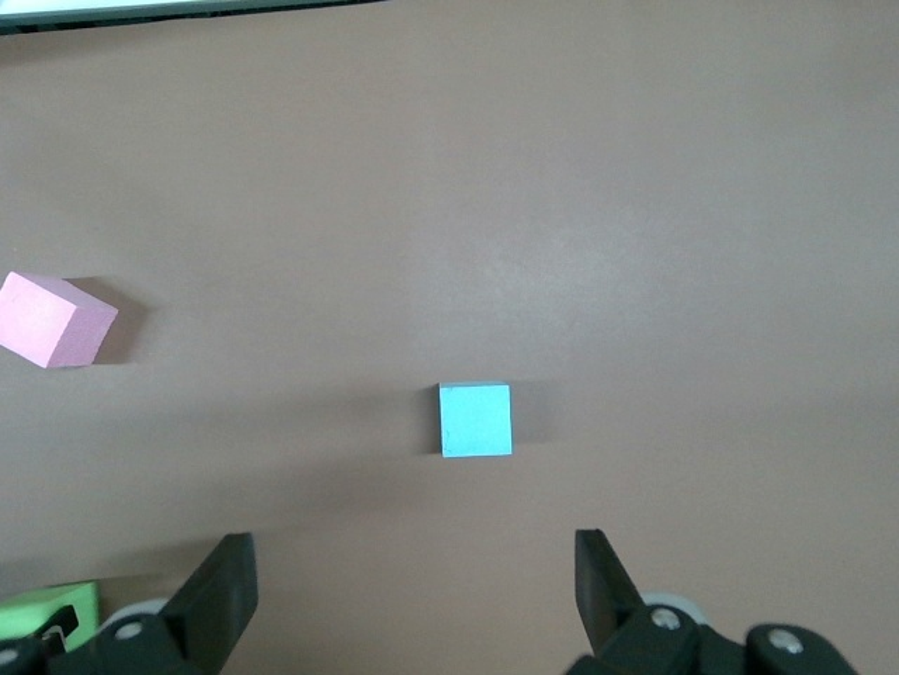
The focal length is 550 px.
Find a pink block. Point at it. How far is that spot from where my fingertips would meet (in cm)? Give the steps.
Where the fingertips would meet: at (416, 537), depth ≈ 16.4 cm
Pink block: at (52, 321), depth ≈ 45.5 cm
Ahead = object depth - fingertip depth = 45.5 - 16.4 = 29.1 cm
Right of the fingertips ≈ -32.7 cm
Down from the fingertips ≈ -7.5 cm
Distance = sqrt(ahead^2 + right^2 + down^2) = sqrt(29.1^2 + (-32.7)^2 + (-7.5)^2) = 44.4 cm
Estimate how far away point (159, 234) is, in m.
0.516
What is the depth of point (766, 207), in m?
0.518
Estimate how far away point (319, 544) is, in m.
0.516
